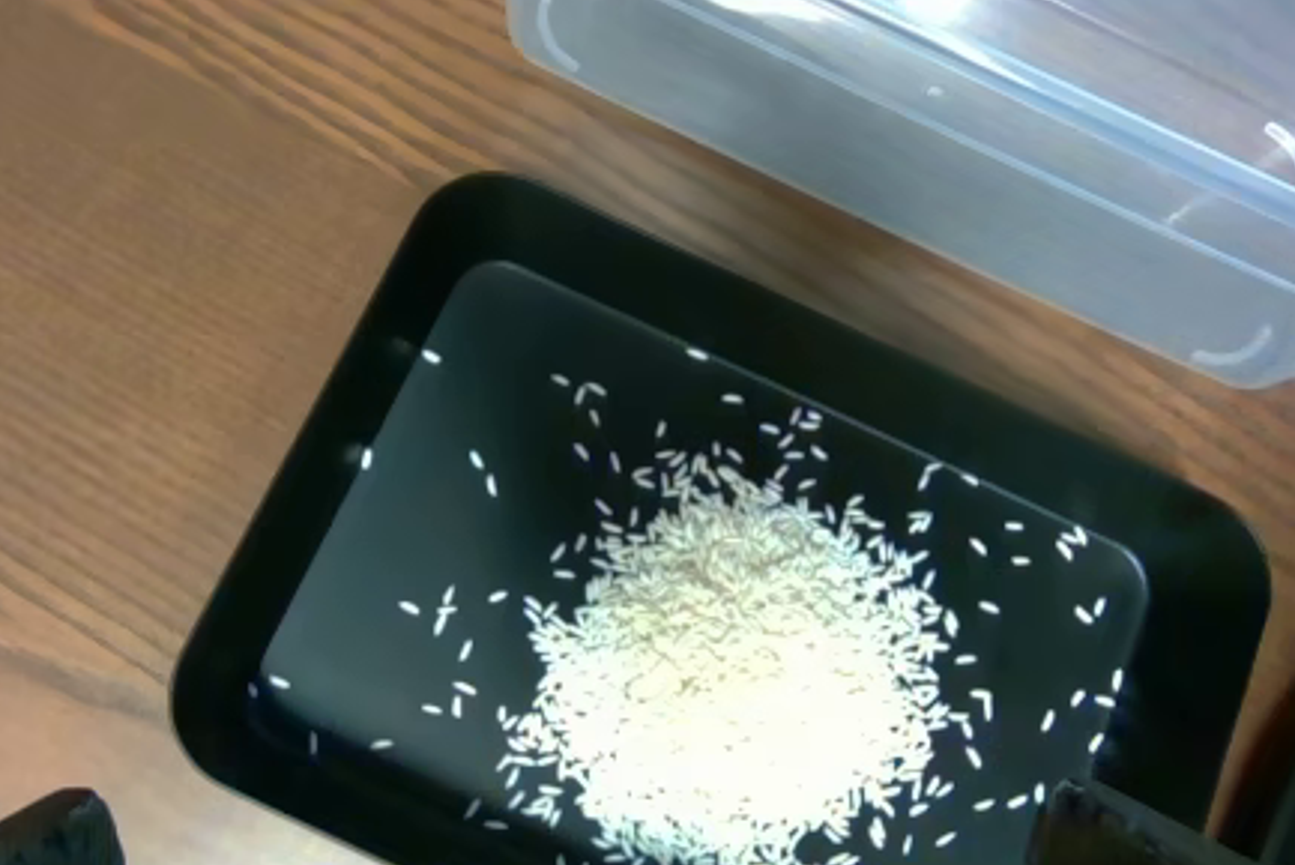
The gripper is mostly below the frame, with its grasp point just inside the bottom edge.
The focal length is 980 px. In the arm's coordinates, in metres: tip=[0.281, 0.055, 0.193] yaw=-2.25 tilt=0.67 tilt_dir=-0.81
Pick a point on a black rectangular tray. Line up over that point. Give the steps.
Black rectangular tray: pixel (533, 270)
Going straight down, the gripper lands at: (508, 745)
Offset right in the image ≈ 0.004 m
Offset up in the image ≈ 0.149 m
Image right, in the arm's axes = (cos(yaw), sin(yaw)) = (cos(-2.25), sin(-2.25)) = (-0.628, -0.778)
Image up, in the arm's axes = (-sin(yaw), cos(yaw)) = (0.778, -0.628)
Move = offset right * image right + offset up * image up = 0.004 * (-0.628, -0.778) + 0.149 * (0.778, -0.628) = (0.113, -0.097) m
New position = tip + move = (0.281, 0.055) + (0.113, -0.097) = (0.394, -0.042) m
Distance to move = sqrt(0.113^2 + (-0.097)^2) = 0.149 m
Lined up to begin with (within 0.02 m)? 0.149 >= 0.02, so no
